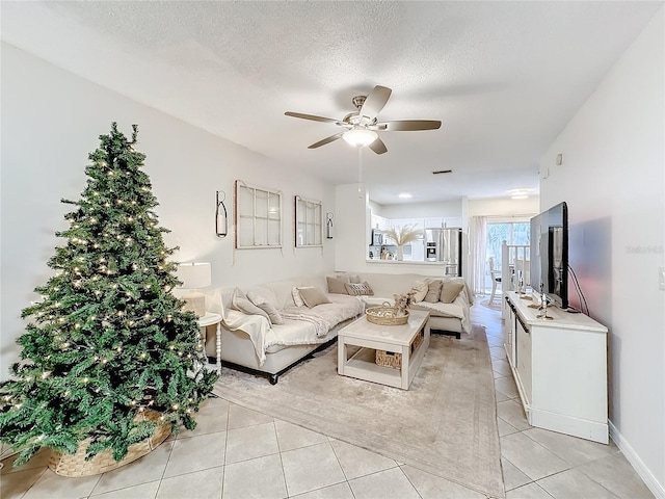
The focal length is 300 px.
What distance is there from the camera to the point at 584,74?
2.11 meters

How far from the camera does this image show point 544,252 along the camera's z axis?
8.63 ft

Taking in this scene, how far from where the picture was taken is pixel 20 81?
190 cm

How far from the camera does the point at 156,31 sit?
171 cm

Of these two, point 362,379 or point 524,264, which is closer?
point 362,379

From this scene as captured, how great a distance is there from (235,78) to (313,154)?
1.85 m

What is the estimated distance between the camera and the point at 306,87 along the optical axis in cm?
228

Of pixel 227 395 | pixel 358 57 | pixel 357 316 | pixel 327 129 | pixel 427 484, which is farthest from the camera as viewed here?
pixel 357 316

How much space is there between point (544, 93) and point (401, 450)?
2.83m

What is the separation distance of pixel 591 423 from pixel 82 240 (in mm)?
3329

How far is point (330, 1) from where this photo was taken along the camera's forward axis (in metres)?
1.50

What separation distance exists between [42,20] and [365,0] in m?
1.76

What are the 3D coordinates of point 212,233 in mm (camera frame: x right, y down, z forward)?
(-1336, -179, 3336)

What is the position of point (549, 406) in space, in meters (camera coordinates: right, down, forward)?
(1.49, 1.08, 2.06)

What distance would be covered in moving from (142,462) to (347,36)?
2796 mm

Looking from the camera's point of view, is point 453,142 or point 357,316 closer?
point 453,142

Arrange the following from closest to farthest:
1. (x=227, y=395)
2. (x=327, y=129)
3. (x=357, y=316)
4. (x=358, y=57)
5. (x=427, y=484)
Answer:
(x=427, y=484), (x=358, y=57), (x=227, y=395), (x=327, y=129), (x=357, y=316)

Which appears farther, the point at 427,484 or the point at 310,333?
the point at 310,333

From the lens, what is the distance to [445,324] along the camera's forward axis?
14.0 ft

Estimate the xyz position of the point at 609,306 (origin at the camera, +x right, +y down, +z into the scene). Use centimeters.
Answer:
(191, 39, 207)

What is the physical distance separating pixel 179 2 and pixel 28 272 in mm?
1885

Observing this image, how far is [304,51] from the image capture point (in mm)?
1864

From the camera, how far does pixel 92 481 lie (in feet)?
5.42
